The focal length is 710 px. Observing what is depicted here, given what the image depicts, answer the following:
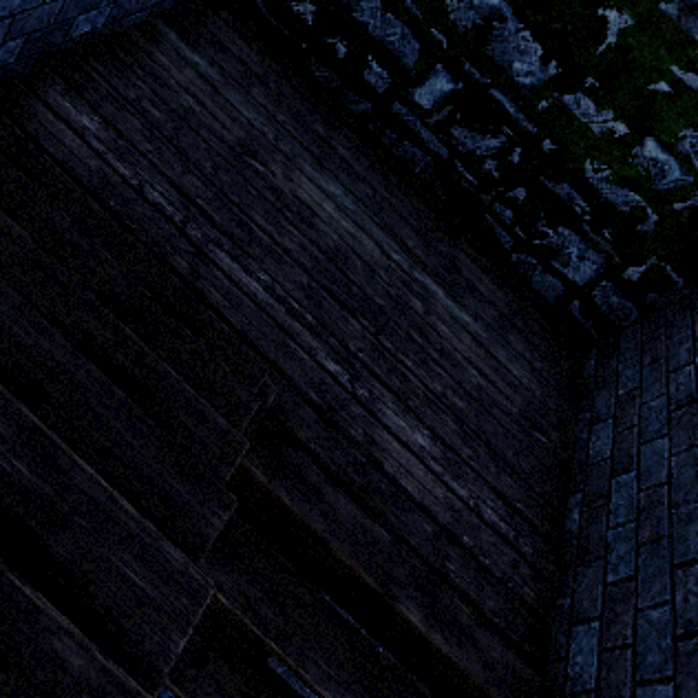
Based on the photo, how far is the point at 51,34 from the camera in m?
3.31

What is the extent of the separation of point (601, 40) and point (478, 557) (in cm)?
320

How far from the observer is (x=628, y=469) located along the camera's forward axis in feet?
14.8

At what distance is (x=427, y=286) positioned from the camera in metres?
4.87

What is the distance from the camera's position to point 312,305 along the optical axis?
401 cm

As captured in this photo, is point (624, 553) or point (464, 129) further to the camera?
point (464, 129)

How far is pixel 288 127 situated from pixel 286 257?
120 centimetres

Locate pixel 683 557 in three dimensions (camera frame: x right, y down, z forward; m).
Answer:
(1.54, 0.94, 3.76)

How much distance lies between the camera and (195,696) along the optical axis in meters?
3.01

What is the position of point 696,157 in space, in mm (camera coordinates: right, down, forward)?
(2202, -1268, 4782)

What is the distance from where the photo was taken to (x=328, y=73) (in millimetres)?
5159

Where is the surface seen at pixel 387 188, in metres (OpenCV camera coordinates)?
(0.26, -1.20, 5.15)

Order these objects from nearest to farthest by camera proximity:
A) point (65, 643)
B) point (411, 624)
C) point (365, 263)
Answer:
point (65, 643), point (411, 624), point (365, 263)

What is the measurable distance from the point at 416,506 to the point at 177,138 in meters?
2.41

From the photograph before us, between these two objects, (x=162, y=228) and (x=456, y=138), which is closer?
(x=162, y=228)

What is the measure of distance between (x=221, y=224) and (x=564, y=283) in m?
2.93

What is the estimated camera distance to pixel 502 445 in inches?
179

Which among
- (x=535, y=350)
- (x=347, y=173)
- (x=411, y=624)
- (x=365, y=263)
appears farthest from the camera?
(x=535, y=350)

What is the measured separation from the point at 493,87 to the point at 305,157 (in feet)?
4.59

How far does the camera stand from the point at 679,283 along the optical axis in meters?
5.35

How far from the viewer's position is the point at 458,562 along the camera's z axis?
151 inches

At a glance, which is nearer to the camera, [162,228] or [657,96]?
[162,228]

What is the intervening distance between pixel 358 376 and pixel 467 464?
0.82 metres
